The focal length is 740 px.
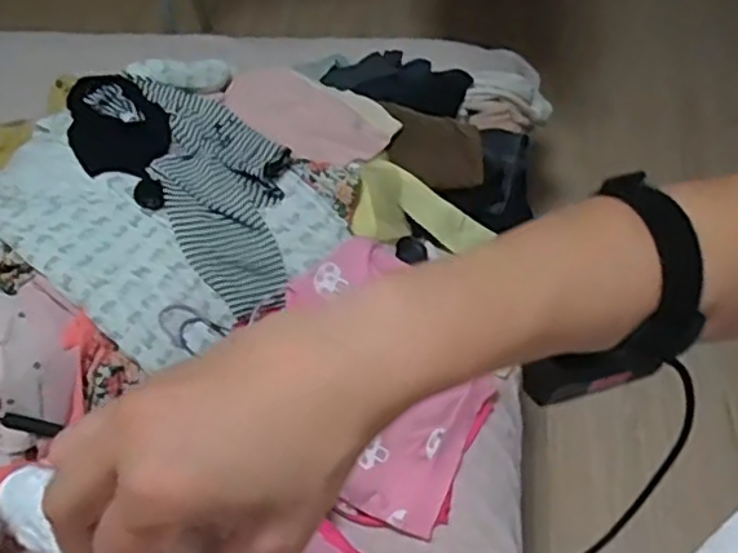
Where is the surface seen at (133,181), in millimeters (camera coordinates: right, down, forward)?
(-302, -122, 949)

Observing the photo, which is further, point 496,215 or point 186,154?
point 496,215

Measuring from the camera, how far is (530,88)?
139.8 centimetres

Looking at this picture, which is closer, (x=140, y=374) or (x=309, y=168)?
(x=140, y=374)

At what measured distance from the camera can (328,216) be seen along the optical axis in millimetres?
999

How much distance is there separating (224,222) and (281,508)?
70.6cm

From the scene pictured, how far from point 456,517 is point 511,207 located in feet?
1.705

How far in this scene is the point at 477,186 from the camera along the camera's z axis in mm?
1157

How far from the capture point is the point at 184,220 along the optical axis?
92.9 cm

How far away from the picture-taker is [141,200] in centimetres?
92.8

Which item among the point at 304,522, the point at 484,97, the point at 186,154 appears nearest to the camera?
the point at 304,522

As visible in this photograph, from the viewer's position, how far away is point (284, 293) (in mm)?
933

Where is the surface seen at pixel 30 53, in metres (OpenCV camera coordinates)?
(-0.619, -0.408, 1.350)

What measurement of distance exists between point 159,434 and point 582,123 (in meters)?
2.132

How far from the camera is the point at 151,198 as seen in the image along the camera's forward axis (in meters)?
0.925

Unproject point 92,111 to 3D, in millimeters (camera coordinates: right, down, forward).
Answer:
(-384, -229, 1025)

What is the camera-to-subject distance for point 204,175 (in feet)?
3.146

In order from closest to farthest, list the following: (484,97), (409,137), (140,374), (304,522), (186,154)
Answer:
(304,522) < (140,374) < (186,154) < (409,137) < (484,97)

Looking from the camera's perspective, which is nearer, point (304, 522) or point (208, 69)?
point (304, 522)

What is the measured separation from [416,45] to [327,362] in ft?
4.019

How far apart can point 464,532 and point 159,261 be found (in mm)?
500

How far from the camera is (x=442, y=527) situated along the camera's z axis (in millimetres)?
914

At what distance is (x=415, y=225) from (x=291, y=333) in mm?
853
